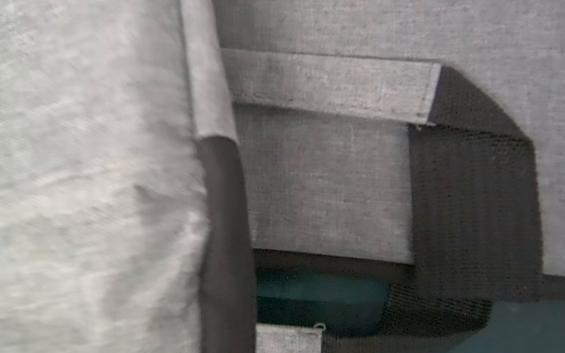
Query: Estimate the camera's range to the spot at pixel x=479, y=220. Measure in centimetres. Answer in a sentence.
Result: It's 14 centimeters away.
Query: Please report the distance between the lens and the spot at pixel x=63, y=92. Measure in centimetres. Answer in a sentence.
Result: It's 10 centimeters away.
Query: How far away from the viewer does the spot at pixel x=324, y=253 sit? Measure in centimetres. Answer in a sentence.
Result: It's roughly 15 centimeters from the lens.
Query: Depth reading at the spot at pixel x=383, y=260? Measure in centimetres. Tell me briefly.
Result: Somewhere near 15 centimeters.
